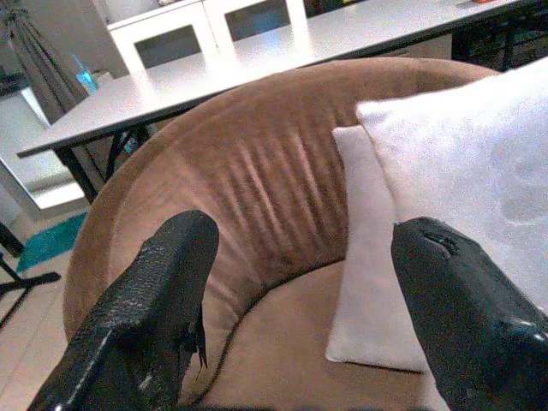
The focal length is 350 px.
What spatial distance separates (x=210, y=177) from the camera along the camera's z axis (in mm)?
645

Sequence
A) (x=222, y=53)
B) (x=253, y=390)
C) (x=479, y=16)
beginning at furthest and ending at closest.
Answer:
(x=222, y=53) > (x=479, y=16) > (x=253, y=390)

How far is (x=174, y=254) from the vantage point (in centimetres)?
7.3

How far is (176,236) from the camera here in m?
0.080

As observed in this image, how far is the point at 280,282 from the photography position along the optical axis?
737 millimetres

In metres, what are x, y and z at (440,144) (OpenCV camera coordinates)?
(0.133, -0.050, 0.290)

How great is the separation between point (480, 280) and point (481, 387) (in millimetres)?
19

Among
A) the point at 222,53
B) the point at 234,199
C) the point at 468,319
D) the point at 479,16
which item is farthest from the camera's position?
the point at 222,53

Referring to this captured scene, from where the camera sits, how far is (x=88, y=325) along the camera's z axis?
2.32 inches

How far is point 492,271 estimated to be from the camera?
0.069 metres

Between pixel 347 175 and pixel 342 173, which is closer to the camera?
pixel 347 175

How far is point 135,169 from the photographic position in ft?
2.046

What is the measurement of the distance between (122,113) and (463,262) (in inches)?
35.55

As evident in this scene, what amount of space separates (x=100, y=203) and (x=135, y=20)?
3.157ft

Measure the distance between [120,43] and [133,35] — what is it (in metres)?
0.058

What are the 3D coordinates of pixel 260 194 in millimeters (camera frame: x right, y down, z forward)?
(-38, -19, 665)

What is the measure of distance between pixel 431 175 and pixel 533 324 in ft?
0.827

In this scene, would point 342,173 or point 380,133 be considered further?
point 342,173

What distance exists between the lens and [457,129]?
28.5cm

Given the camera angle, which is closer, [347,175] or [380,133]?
[380,133]

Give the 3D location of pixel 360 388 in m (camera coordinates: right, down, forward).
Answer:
(0.115, 0.264, 0.500)

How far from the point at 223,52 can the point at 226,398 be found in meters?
0.986

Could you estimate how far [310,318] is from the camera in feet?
2.071
